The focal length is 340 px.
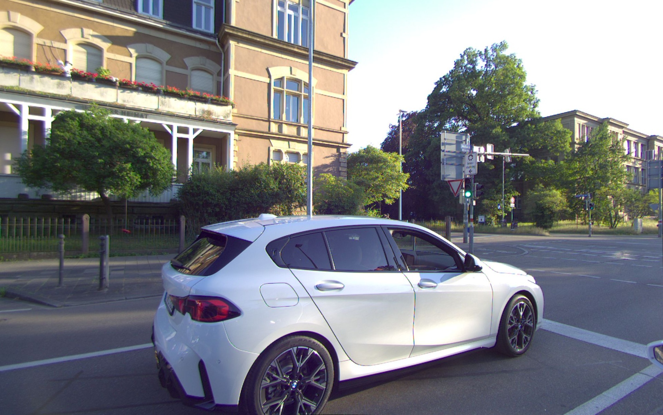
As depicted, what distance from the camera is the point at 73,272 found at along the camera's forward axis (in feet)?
27.8

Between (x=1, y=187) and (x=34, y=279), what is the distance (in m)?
8.32

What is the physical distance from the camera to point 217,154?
18.8 m

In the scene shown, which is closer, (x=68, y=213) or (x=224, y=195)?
(x=224, y=195)

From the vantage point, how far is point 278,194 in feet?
50.3

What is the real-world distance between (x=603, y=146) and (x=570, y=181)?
5263 millimetres

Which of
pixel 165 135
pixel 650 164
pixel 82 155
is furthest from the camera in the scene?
pixel 650 164

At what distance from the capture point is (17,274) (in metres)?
8.08

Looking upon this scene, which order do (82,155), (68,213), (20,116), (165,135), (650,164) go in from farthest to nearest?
(650,164)
(165,135)
(68,213)
(20,116)
(82,155)

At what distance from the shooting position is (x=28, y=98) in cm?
1332

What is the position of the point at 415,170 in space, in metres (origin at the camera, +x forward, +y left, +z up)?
(60.47, -14.49, 6.73)

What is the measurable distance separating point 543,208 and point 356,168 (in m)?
25.7

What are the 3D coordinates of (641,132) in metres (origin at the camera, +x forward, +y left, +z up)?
(61.98, -56.10, 13.62)

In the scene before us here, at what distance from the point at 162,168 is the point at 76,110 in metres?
3.89

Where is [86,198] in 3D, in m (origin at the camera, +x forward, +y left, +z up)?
(14.31, 10.43, 0.48)

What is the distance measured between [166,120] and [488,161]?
41.4 m

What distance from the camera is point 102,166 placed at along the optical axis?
11.3 meters

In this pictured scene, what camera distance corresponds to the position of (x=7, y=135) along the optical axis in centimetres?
1460

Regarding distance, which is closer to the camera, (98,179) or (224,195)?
(98,179)

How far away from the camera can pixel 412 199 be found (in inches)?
2408

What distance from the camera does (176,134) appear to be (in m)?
16.1

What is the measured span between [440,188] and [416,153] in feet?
34.3

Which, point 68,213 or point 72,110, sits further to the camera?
point 68,213
